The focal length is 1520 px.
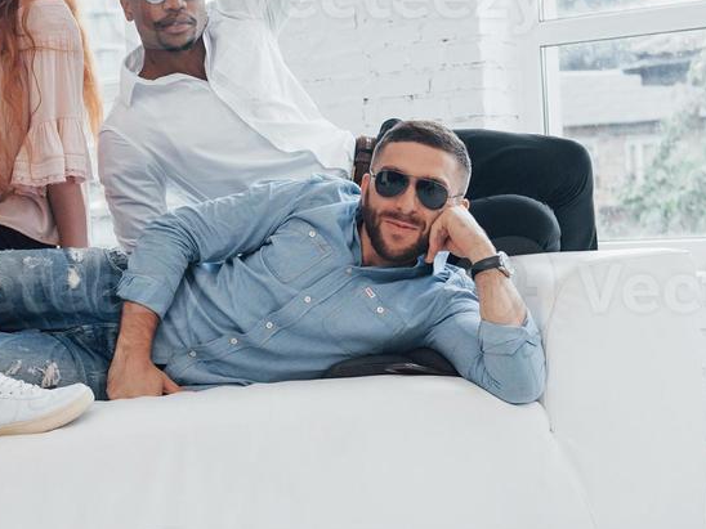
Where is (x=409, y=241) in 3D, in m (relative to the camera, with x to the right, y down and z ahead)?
(0.09, -0.04, 2.57)

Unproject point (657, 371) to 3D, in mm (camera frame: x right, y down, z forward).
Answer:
(509, 181, 2589)

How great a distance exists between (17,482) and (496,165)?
1335mm

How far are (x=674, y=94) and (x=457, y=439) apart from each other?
2.45 metres

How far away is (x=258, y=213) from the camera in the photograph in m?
2.67

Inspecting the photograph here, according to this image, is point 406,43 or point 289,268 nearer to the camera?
point 289,268

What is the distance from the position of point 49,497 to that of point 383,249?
2.34 ft

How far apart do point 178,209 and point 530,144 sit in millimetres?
861

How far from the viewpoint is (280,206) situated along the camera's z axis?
2.68 m

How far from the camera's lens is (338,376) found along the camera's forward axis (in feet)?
8.38

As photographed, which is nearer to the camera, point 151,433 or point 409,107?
point 151,433

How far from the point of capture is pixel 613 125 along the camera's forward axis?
475cm

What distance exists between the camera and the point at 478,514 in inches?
97.1

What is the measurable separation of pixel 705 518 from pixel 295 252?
2.71ft

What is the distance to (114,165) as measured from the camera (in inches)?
123

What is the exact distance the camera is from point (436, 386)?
2.47 metres

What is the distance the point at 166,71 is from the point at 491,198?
0.74 metres

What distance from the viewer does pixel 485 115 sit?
15.3 ft

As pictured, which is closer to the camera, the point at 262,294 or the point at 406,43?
the point at 262,294

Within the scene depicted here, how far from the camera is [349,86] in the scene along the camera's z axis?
4912mm

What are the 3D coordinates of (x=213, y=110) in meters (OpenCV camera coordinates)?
(-0.29, -0.32, 3.13)
